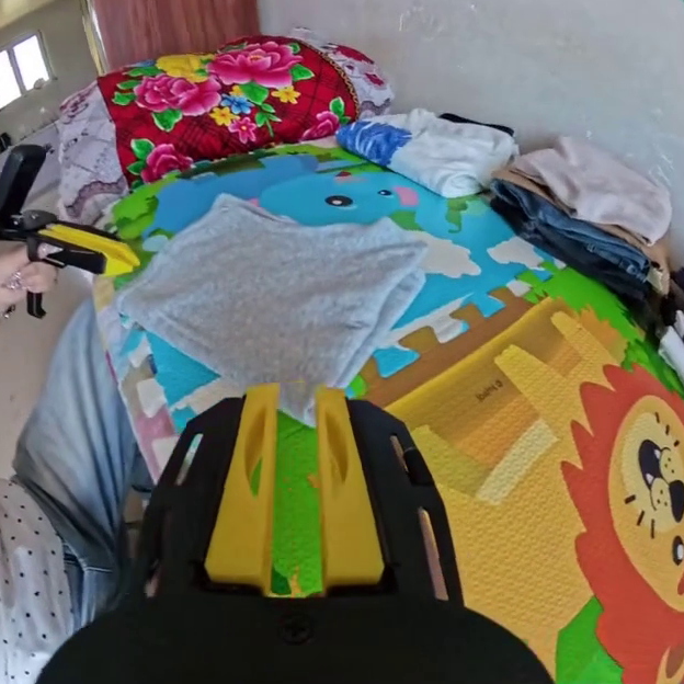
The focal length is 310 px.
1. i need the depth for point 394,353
approx. 302 millimeters
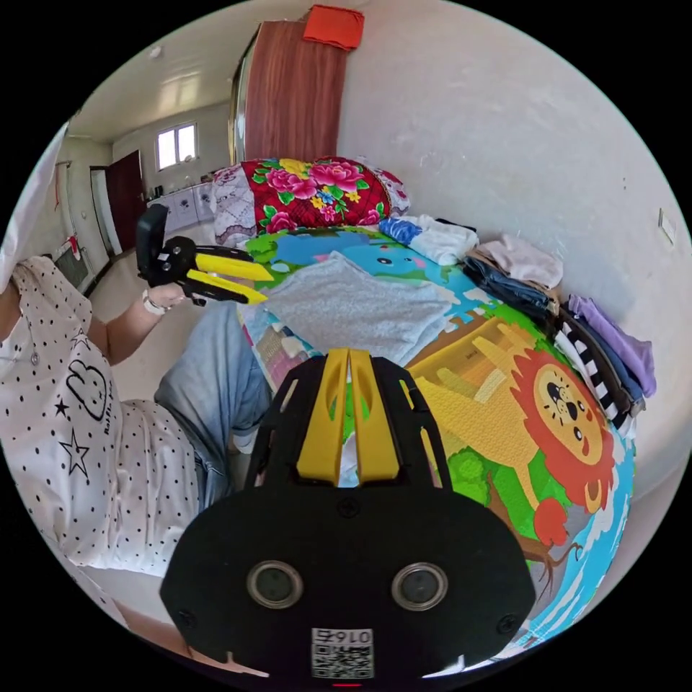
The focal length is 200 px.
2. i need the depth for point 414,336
approx. 361 millimeters
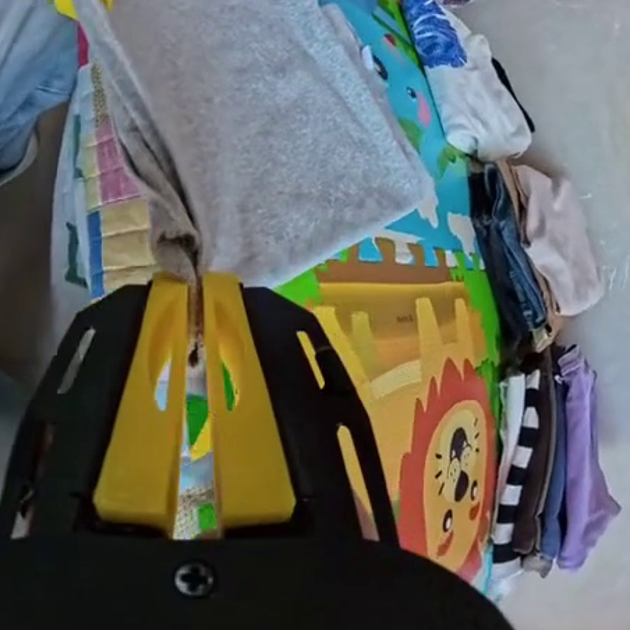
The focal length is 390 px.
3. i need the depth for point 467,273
approx. 665 millimeters
